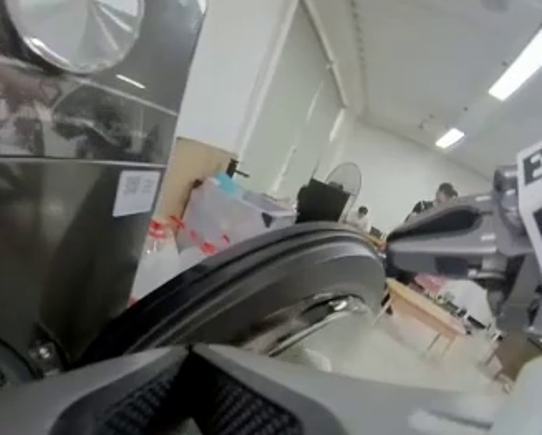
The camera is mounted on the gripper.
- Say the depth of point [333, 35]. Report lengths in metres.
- roughly 2.587 metres
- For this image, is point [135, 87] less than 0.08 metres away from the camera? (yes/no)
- no
